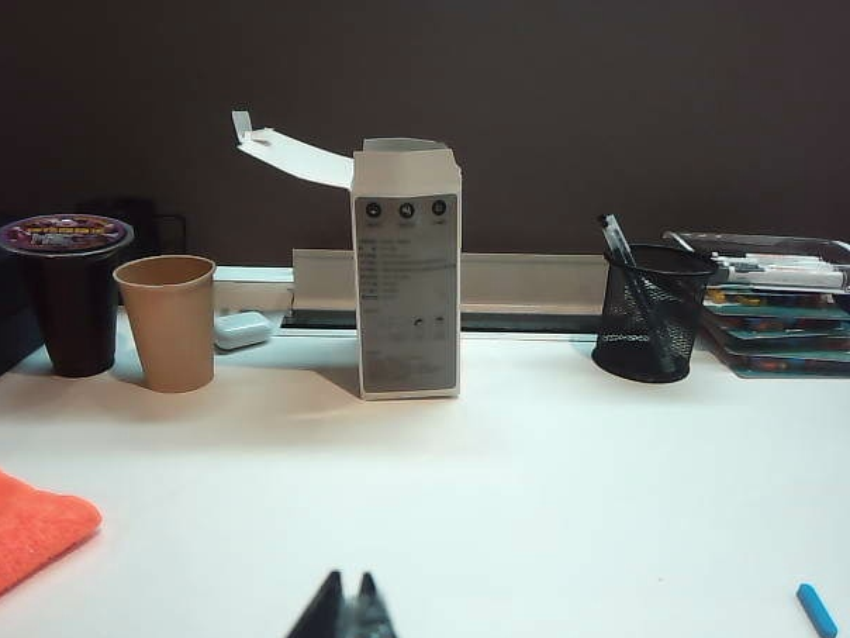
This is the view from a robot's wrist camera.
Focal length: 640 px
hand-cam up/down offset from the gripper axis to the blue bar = 7.6 inches down.
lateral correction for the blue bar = Right.
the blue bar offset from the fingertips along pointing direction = 6.1 inches.
